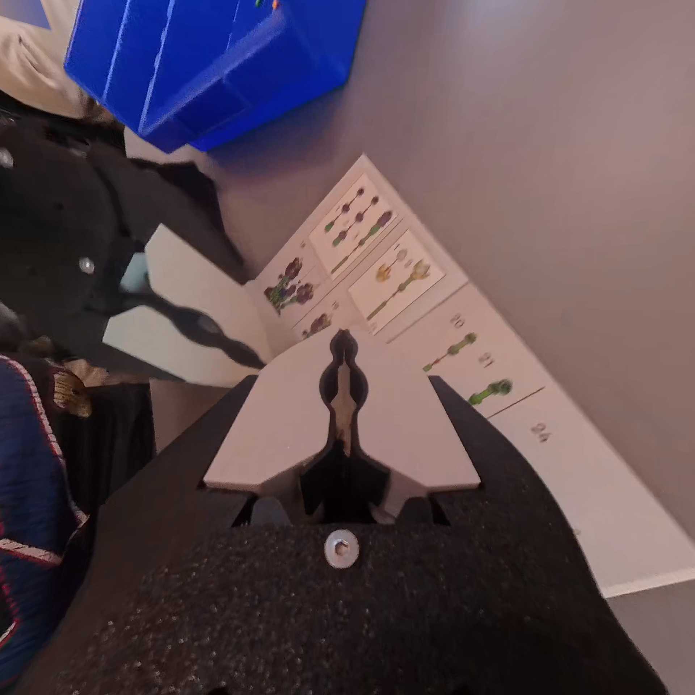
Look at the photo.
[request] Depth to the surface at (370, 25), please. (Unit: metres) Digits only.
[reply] 0.179
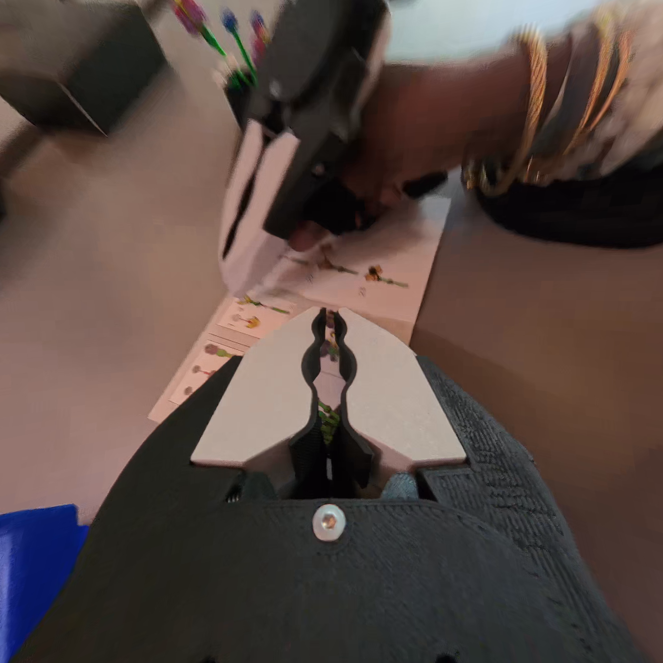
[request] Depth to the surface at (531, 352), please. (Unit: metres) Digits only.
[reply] 0.154
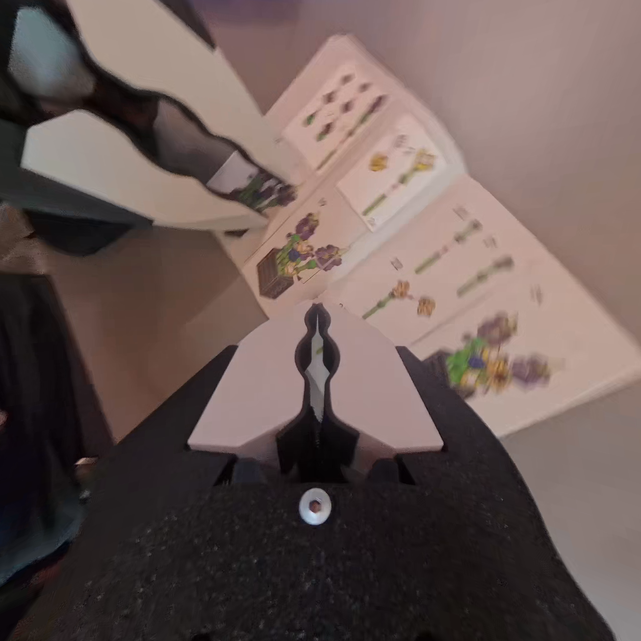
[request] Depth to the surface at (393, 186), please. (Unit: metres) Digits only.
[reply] 0.132
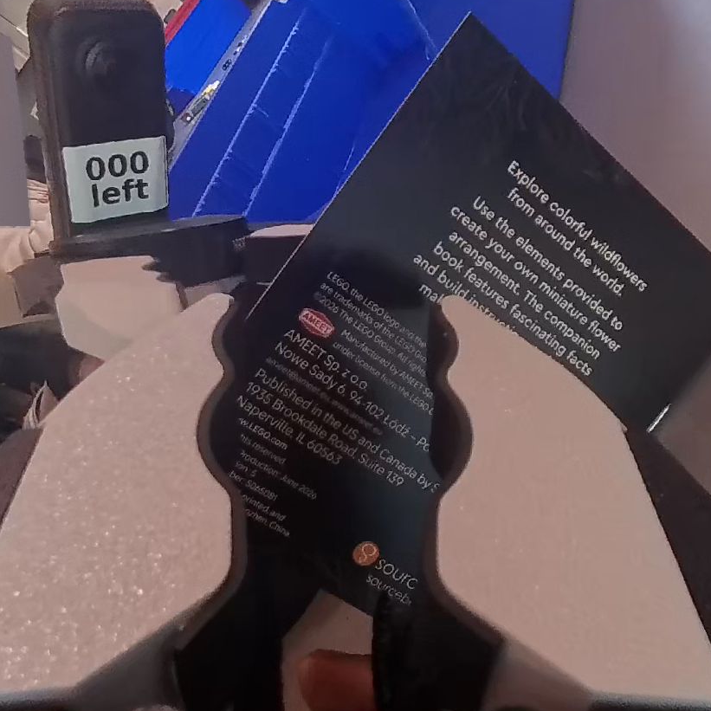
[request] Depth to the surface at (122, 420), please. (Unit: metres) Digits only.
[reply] 0.094
